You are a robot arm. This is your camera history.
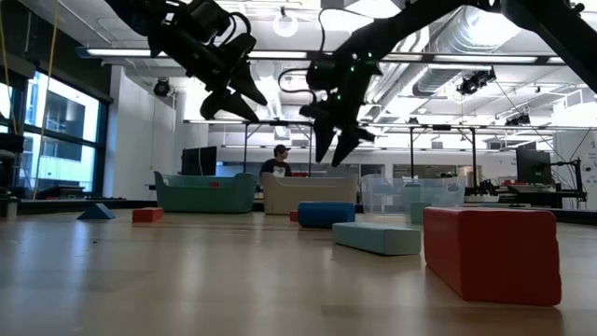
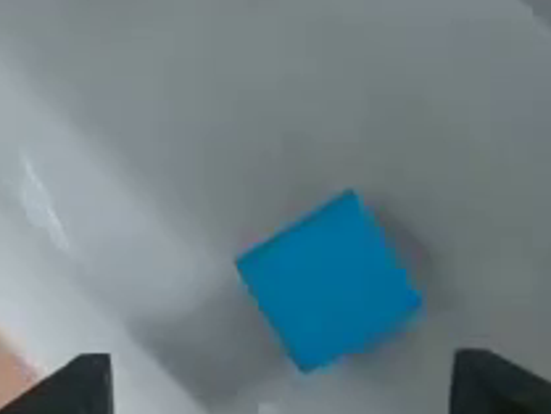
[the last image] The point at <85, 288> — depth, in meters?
0.219 m
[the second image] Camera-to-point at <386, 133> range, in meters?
0.217 m
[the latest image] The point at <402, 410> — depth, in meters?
0.214 m
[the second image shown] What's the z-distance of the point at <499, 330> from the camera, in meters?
0.213 m
